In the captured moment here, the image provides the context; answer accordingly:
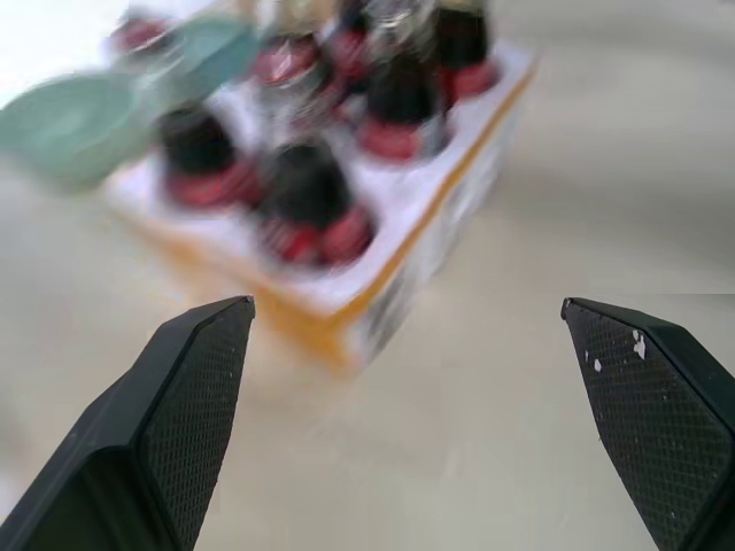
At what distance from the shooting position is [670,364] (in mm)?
69

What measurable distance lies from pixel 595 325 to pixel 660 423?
2.4 centimetres

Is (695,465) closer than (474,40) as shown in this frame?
Yes

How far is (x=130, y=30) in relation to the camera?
246mm

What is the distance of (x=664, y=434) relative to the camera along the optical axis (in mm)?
69

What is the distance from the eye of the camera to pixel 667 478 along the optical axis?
0.069 m

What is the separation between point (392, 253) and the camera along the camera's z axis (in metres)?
0.209

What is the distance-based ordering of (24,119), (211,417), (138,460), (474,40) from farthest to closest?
(24,119) > (474,40) > (211,417) > (138,460)

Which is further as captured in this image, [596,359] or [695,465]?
[596,359]

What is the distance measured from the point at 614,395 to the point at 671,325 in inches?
0.64

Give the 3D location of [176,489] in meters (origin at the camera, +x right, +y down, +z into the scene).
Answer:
(-0.027, 0.030, 0.064)

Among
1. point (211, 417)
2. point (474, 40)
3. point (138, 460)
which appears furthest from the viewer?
point (474, 40)

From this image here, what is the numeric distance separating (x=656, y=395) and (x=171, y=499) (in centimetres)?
7.5

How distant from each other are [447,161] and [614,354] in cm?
18.0

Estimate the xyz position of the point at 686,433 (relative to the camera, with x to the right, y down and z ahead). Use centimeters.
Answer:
(4.6, 2.3, 6.5)

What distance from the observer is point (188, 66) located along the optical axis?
0.791 ft

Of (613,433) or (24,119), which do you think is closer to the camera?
(613,433)

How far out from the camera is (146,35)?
240 millimetres

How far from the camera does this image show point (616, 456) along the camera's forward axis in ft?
0.271

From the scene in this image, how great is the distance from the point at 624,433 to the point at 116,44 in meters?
0.298

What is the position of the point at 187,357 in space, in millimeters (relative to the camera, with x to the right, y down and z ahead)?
(-28, 12, 70)

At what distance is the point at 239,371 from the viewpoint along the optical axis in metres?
0.095
